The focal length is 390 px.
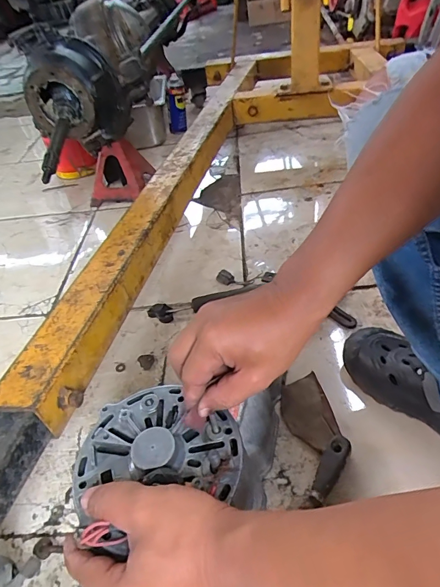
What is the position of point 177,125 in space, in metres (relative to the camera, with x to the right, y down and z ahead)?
(-0.141, -0.562, 1.304)

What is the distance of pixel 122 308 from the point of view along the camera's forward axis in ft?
1.980

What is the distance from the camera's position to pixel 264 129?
1260 mm

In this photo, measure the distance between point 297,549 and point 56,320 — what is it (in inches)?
17.37

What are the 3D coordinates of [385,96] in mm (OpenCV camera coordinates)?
(150, -178, 352)

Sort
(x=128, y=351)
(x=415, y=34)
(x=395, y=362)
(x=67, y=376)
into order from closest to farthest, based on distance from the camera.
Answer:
(x=67, y=376), (x=395, y=362), (x=128, y=351), (x=415, y=34)

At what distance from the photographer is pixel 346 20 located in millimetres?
1436

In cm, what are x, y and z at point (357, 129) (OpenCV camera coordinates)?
(13.8, -16.4, 39.0)

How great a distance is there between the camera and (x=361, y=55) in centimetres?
109.9

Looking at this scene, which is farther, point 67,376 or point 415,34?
point 415,34

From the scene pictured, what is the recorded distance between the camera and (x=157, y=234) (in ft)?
2.303

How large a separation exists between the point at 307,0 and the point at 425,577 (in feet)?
3.319

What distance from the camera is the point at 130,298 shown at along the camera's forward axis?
24.59 inches

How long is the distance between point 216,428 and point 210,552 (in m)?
0.106

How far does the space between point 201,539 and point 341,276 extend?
0.196 metres

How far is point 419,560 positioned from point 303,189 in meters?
0.927

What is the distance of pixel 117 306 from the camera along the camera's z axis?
1.937ft

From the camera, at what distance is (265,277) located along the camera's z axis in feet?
2.487

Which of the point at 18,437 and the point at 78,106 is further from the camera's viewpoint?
the point at 78,106

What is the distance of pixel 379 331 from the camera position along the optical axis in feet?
1.932

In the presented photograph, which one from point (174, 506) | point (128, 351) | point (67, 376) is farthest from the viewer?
point (128, 351)

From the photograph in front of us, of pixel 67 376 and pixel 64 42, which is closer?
pixel 67 376

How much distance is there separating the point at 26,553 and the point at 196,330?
1.307 feet
